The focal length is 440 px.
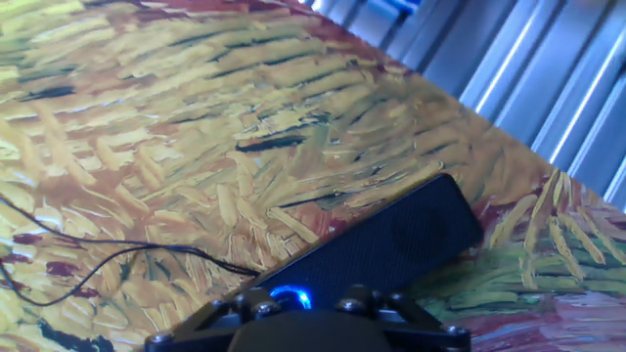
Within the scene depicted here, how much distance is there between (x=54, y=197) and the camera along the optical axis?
0.380m

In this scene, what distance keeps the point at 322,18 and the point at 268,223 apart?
194 millimetres

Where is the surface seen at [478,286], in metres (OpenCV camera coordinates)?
(0.141, 0.100, 0.384)

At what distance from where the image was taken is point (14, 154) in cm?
38.3

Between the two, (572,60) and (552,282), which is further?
(572,60)

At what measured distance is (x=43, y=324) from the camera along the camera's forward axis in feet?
1.206

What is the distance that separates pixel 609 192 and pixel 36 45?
531 millimetres

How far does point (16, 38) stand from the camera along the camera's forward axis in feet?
1.292

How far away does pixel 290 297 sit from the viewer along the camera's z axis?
32.2cm

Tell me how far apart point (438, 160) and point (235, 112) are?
0.187 m

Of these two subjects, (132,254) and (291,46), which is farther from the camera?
(291,46)

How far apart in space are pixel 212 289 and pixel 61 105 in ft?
0.687

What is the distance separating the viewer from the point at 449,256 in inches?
13.05

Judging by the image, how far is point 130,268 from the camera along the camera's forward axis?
14.80 inches

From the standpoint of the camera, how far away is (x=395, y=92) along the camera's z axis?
15.82 inches

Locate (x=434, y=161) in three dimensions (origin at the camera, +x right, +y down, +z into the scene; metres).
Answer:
(0.106, -0.009, 0.396)

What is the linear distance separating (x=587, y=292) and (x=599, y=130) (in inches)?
5.81

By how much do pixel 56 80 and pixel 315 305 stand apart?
29.8cm

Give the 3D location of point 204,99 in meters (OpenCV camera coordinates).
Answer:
(-0.099, -0.065, 0.395)

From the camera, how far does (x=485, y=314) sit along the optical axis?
0.381m
